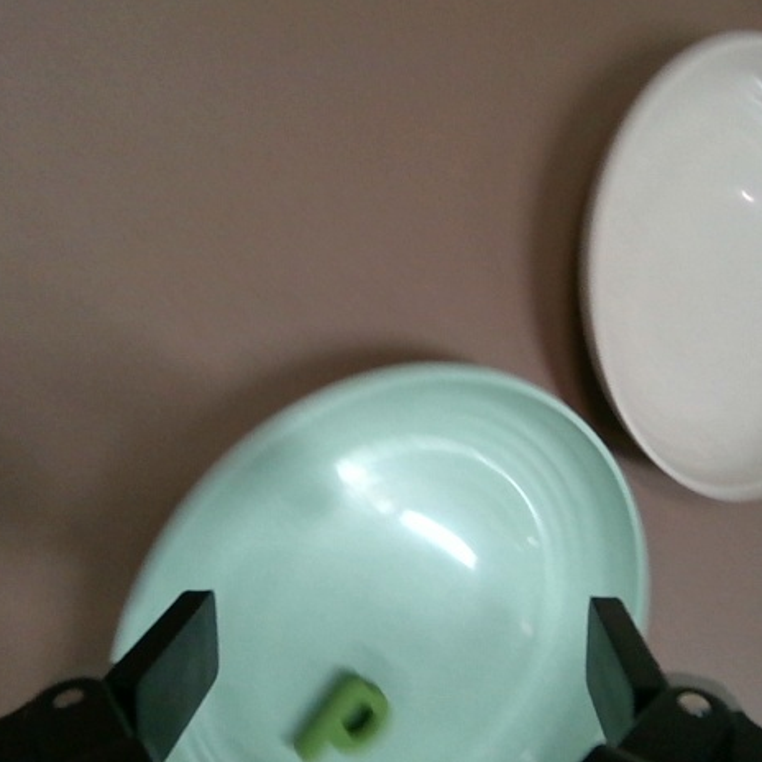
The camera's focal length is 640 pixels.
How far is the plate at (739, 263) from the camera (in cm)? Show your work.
Real size: about 20.6 cm
Opposite edges: (738, 33), (738, 500)
Size in the image = 500 - 33 = 467 px
Distance = focal length * real size / size in the image = 640 * 20.6 / 467 = 28.2 cm
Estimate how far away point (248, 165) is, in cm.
19.9
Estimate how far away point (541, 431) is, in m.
0.243
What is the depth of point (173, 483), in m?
0.198
